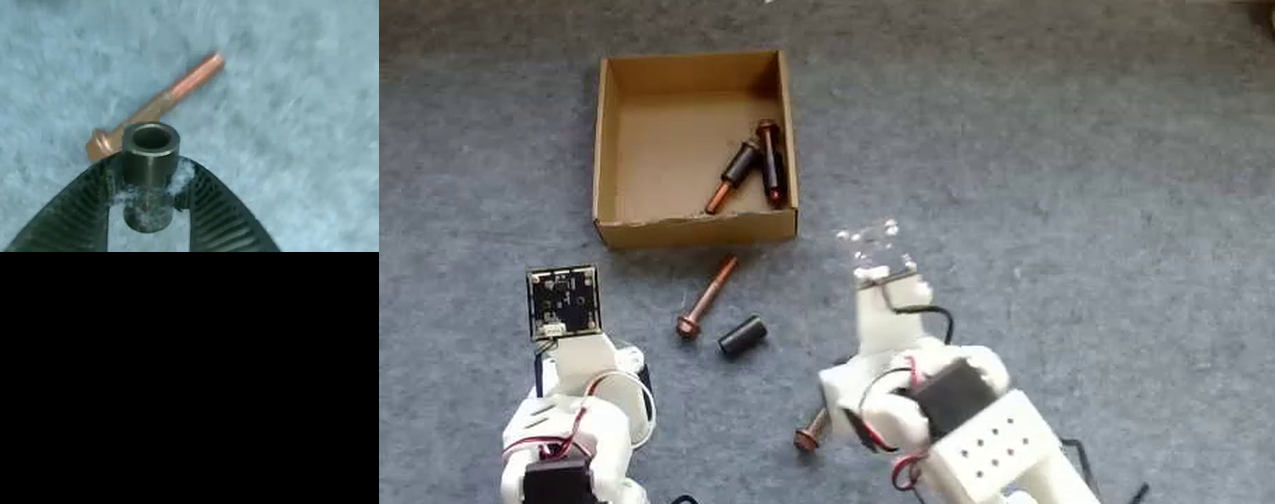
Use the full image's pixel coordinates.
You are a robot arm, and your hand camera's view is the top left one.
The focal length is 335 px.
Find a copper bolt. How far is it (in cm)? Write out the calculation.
Location: (171, 91)
Edge pixels: (87, 153), (224, 63)
Apparent span = sqrt((224 - 87)^2 + (153 - 63)^2) = 164 px
Real span: about 7.5 cm
Depth = focal length * real span / apparent span = 335 * 7.5 / 164 = 15.3 cm
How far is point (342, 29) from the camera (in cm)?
14.5
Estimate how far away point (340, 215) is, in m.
0.163
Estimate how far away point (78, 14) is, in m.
0.154
